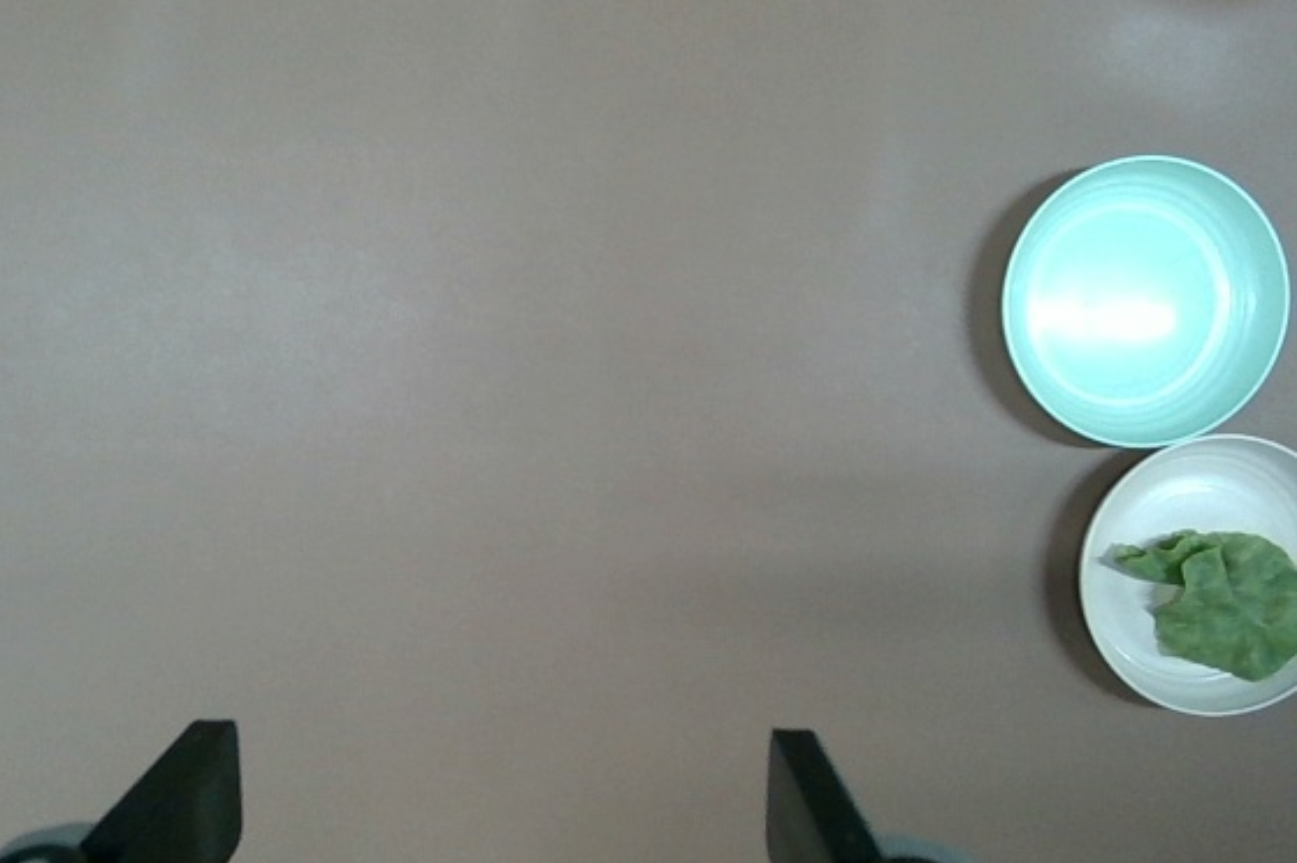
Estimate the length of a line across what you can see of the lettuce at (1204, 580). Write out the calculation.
Actual span: about 9.5 cm
Edges: (1204, 534), (1204, 664)
Apparent span = 664 - 534 = 130 px
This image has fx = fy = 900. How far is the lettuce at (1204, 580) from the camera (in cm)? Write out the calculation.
Depth = focal length * actual span / apparent span = 900 * 9.5 / 130 = 65.8 cm
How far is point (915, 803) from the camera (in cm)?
65.0
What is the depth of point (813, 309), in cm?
63.1
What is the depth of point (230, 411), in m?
0.627
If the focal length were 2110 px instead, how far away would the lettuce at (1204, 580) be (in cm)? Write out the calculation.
Depth = focal length * actual span / apparent span = 2110 * 9.5 / 130 = 154.2 cm
